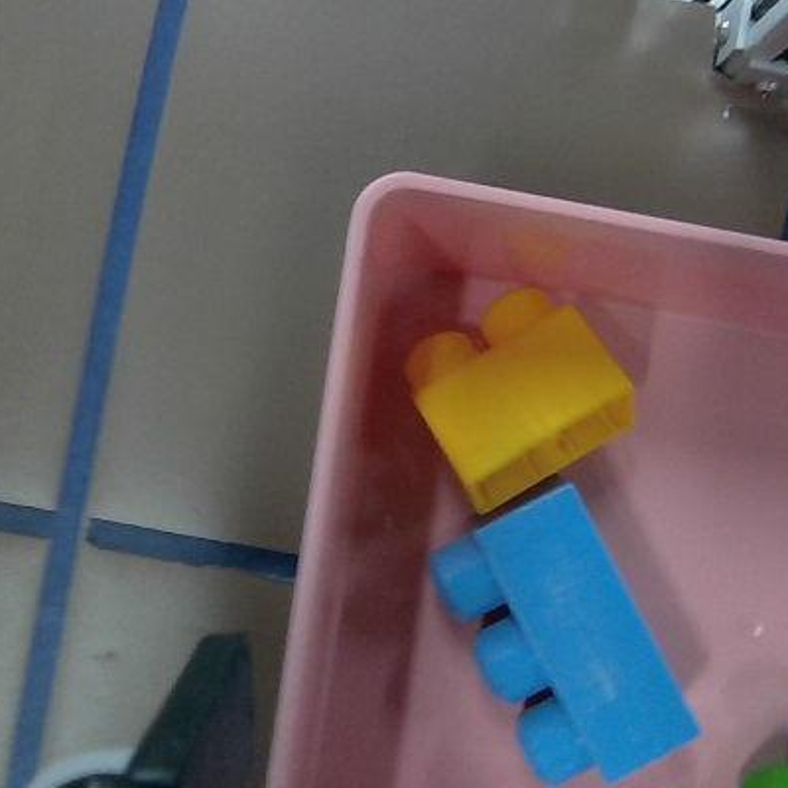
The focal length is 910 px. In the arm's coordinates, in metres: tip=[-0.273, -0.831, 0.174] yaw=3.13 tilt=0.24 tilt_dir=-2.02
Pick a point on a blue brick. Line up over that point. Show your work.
Blue brick: at (572, 639)
Where the gripper would land: (460, 535)
Offset right in the picture: about 0.035 m
Offset up in the picture: about -0.034 m
Picture right, in the arm's axes = (cos(yaw), sin(yaw)) = (cos(3.13), sin(3.13)) = (-1.000, 0.012)
Picture up, in the arm's axes = (-sin(yaw), cos(yaw)) = (-0.012, -1.000)
Move = offset right * picture right + offset up * picture up = 0.035 * (-1.000, 0.012) + (-0.034) * (-0.012, -1.000) = (-0.035, 0.034) m
New position = tip + move = (-0.273, -0.831) + (-0.035, 0.034) = (-0.308, -0.797) m
Distance to move = sqrt((-0.035)^2 + 0.034^2) = 0.049 m
Lined up already (within 0.02 m)? 0.049 >= 0.02, so no
